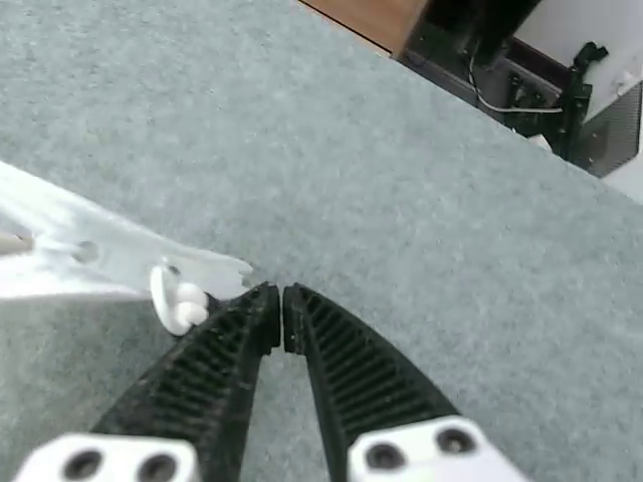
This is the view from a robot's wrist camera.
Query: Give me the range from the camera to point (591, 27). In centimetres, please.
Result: 139.5 centimetres
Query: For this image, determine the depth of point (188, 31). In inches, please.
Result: 15.9 inches
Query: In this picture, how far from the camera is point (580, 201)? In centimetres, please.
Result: 42.8 centimetres
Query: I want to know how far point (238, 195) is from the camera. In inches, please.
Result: 13.7 inches
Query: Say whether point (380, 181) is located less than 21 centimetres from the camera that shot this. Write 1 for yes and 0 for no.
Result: 0
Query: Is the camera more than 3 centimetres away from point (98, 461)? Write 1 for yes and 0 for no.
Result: 1
